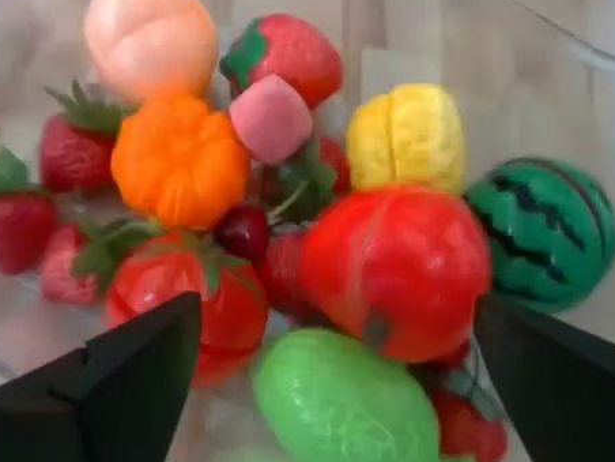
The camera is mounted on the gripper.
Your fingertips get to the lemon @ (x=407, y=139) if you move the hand 3 centimeters to the right, 3 centimeters up and 7 centimeters forward.
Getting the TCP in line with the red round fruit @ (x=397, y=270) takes 2 centimeters to the right and 0 centimeters up.
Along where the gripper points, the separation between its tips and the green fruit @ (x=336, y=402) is 1 centimeter.
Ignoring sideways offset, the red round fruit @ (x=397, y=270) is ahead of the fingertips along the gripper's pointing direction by 2 centimeters.
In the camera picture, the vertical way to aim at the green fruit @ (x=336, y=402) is down.
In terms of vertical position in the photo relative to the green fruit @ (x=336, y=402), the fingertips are further up.
